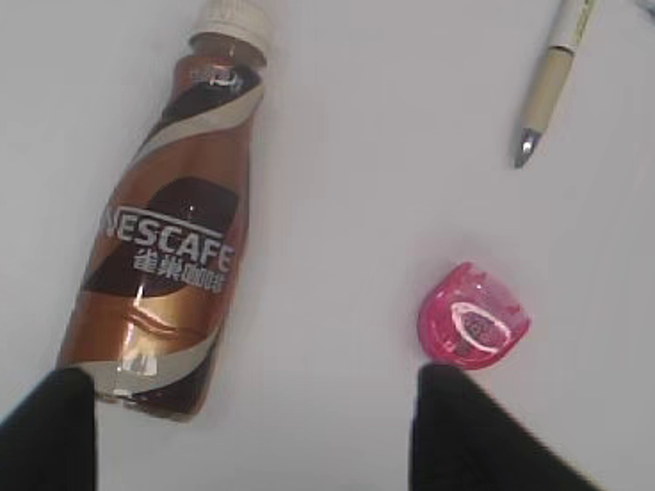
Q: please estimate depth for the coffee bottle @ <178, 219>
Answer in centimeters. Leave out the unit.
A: 30.9
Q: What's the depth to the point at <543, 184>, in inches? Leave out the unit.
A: 15.1
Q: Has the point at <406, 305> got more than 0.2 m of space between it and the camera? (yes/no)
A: yes
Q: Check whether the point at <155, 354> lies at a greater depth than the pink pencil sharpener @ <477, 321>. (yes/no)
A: no
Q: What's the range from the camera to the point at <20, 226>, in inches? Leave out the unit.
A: 14.1
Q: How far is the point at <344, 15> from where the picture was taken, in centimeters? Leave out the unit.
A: 38.4
